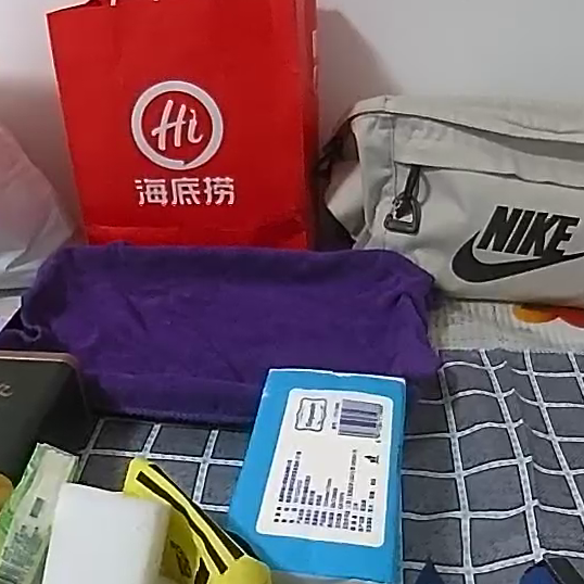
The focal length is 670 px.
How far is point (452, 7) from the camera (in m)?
0.579
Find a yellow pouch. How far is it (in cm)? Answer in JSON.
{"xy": [211, 553], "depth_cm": 29.7}
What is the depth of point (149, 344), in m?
0.561
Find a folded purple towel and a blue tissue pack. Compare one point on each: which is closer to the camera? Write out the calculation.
Folded purple towel: pixel (232, 319), depth ≈ 58.6 cm
Blue tissue pack: pixel (325, 487), depth ≈ 34.6 cm
Depths: 34.6 < 58.6
Closer: blue tissue pack
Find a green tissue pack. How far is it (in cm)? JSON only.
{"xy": [32, 515], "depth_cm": 30.4}
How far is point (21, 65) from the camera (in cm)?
67.5
